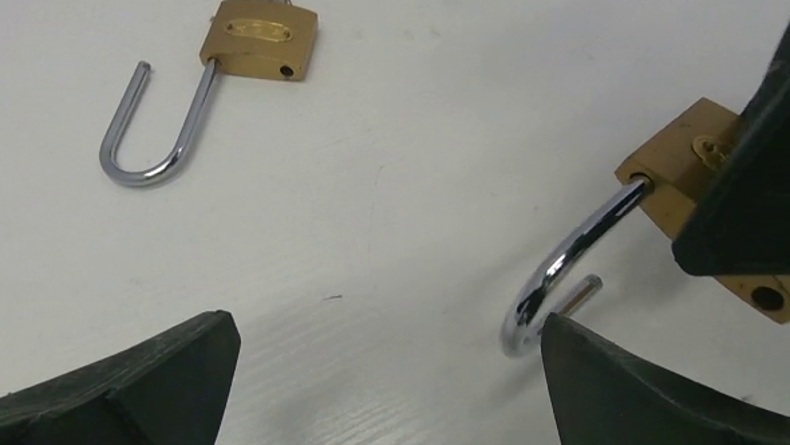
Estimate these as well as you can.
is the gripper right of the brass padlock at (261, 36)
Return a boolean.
True
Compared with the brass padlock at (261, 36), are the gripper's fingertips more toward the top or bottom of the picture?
Bottom
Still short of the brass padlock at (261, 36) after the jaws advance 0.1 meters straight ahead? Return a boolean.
True
